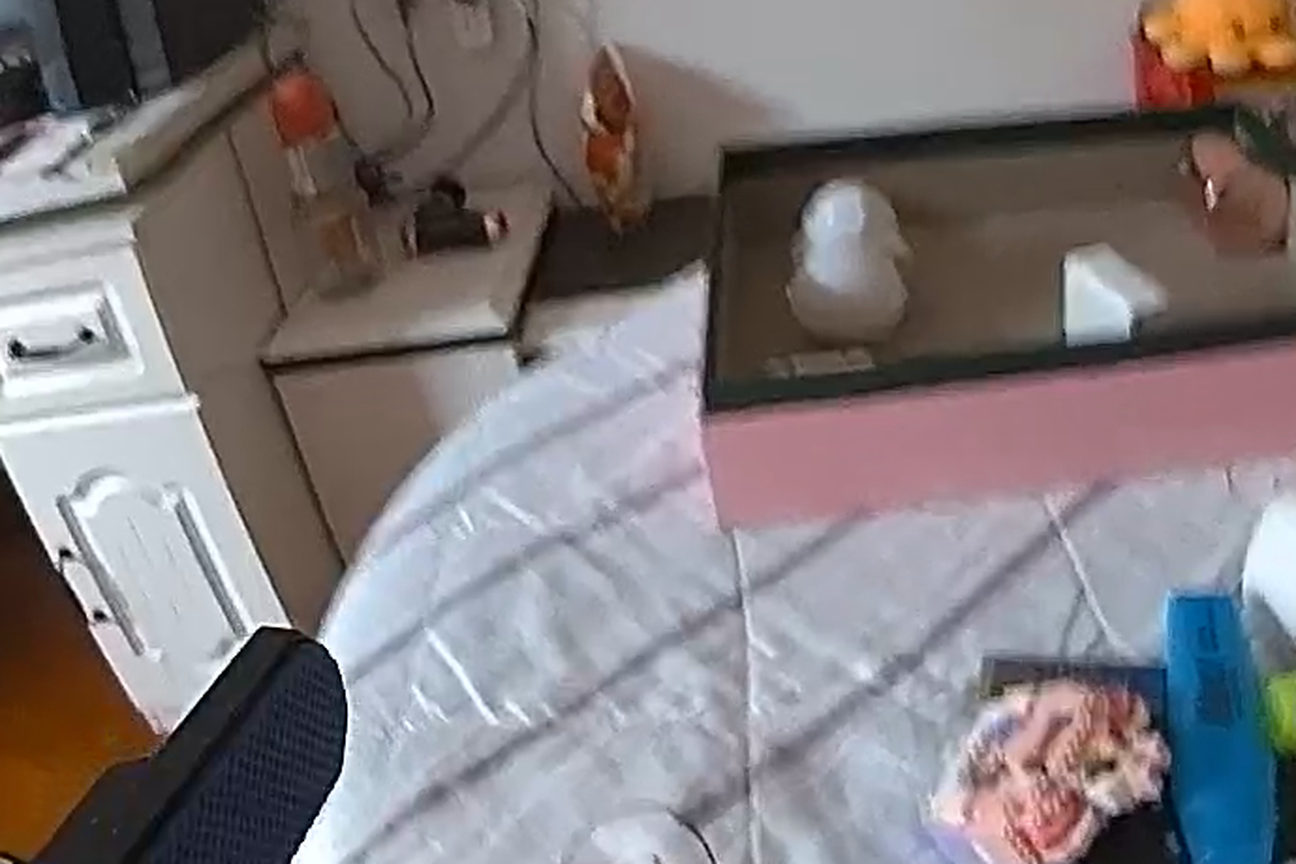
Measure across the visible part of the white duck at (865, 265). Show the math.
True size ≈ 5.0 cm
Edge pixels: (792, 262), (907, 267)
Size in pixels = √((907 − 792)² + (267 − 262)²) = 115 px
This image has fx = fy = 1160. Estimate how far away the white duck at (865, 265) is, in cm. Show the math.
Depth = focal length × true size ÷ size in pixels = 1160 × 5.0 ÷ 115 = 50.4 cm
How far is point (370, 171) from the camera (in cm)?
143.8
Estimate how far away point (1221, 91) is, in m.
1.31
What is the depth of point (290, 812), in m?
0.09
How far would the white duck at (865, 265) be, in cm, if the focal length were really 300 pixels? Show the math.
Depth = focal length × true size ÷ size in pixels = 300 × 5.0 ÷ 115 = 13.0 cm
